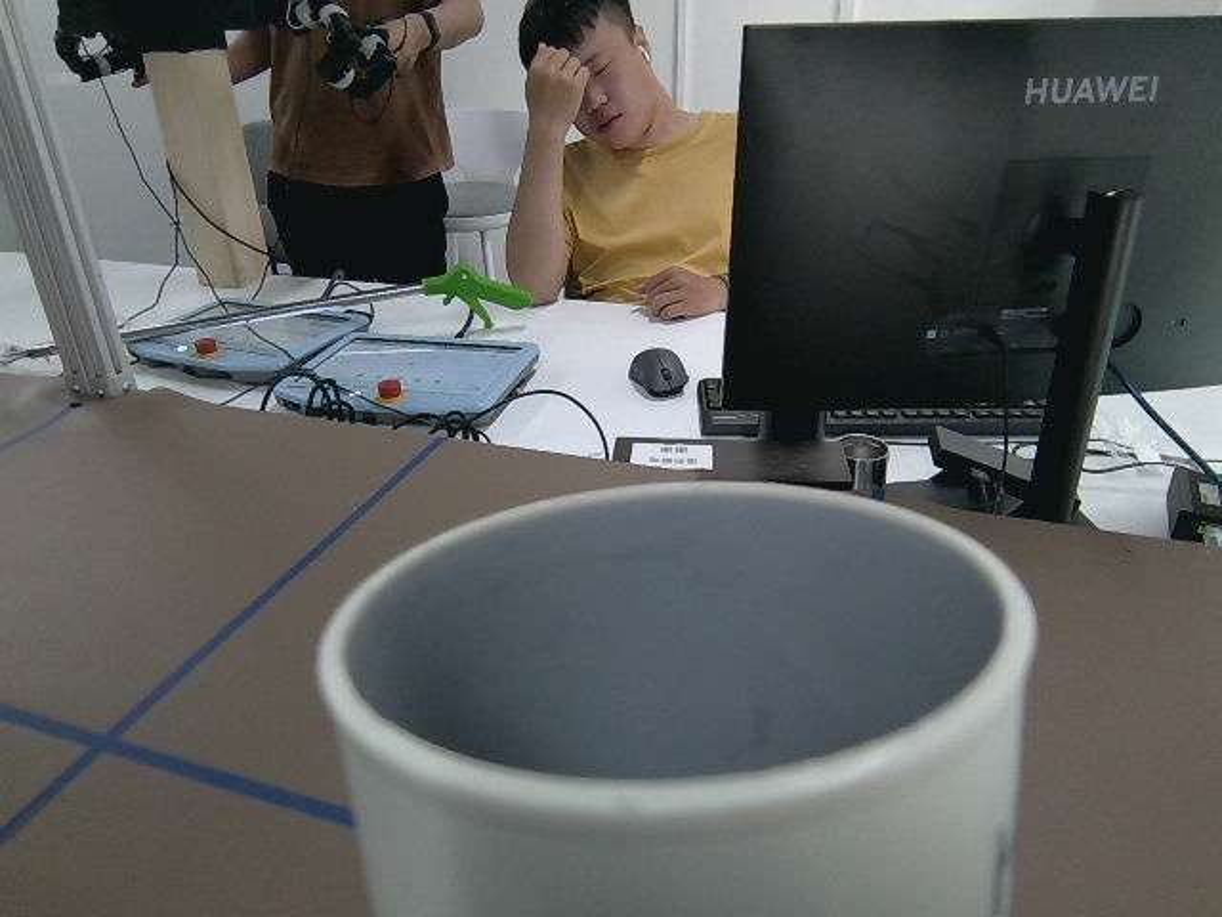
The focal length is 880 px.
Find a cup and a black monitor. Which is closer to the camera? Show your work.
Cup: at (711, 698), depth ≈ 15.3 cm
Black monitor: at (923, 161), depth ≈ 69.0 cm
Compare the depths: 15.3 < 69.0
Closer to the camera: cup
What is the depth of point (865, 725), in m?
0.14
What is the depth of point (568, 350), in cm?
129.8
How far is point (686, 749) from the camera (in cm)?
15.5
